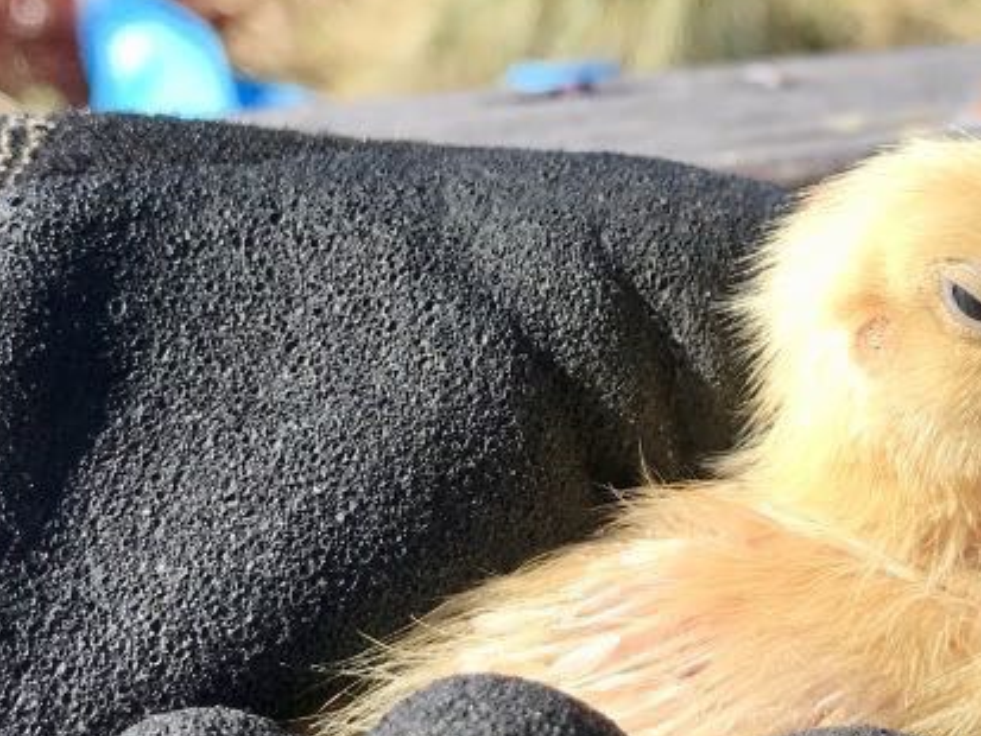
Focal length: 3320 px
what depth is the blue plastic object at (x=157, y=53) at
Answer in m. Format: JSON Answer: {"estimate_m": 1.944}
